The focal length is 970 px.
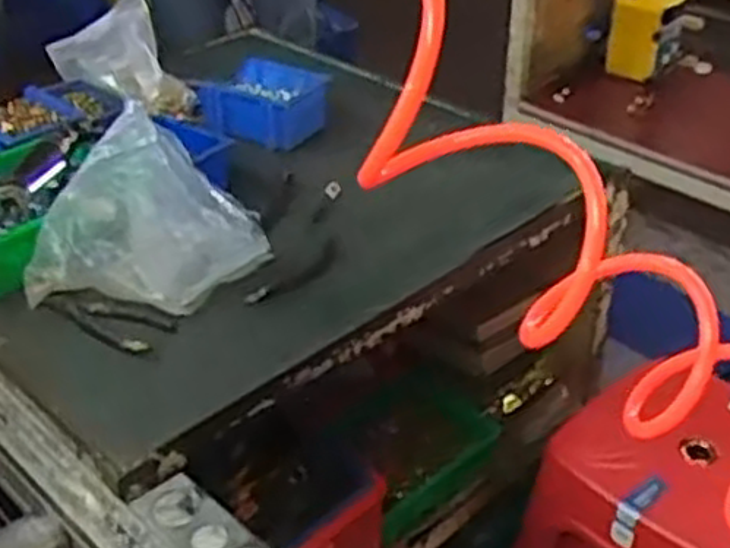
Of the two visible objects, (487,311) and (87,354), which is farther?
(487,311)

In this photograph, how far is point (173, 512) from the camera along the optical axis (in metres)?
0.817

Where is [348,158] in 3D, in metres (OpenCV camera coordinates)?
(-0.022, -0.158, 1.317)

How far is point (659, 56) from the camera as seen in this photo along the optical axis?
237.8 cm

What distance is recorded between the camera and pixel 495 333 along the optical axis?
1397 mm

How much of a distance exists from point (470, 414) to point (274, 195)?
1.500 feet

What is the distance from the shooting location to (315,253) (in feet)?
3.663

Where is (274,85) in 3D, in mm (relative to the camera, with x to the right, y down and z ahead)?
(-125, -261, 1329)

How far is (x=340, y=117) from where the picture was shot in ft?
4.509

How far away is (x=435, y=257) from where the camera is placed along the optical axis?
1126 mm

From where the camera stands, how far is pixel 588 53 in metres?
2.512

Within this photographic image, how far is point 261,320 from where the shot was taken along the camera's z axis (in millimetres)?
1019

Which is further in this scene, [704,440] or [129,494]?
[704,440]

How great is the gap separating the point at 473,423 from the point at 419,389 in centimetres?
12.7

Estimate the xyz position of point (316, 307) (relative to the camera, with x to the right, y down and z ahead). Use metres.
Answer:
(-0.052, 0.036, 1.052)

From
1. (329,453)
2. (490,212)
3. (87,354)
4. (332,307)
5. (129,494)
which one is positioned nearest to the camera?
(129,494)

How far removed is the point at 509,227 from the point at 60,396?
559 mm

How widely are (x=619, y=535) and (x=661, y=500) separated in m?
0.065

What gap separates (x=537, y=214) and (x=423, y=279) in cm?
18.5

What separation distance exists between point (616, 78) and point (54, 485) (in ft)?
6.241

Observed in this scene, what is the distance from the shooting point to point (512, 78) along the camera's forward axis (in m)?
2.180

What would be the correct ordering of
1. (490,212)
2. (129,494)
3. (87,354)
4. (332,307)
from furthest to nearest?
(490,212) → (332,307) → (87,354) → (129,494)

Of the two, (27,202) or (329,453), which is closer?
(27,202)
